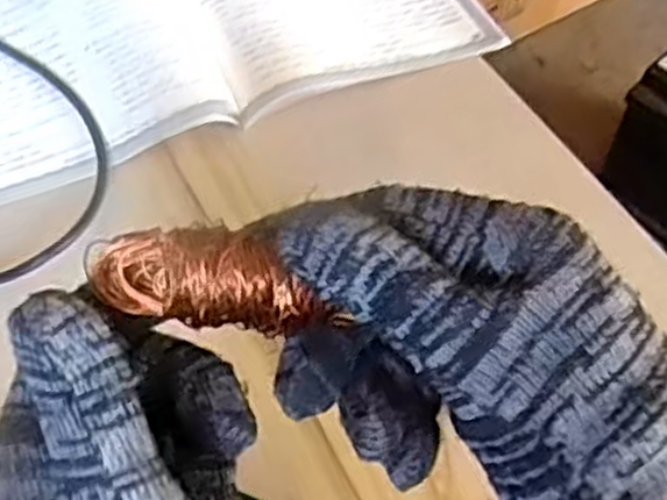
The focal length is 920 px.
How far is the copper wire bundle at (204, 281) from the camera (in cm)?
24.9
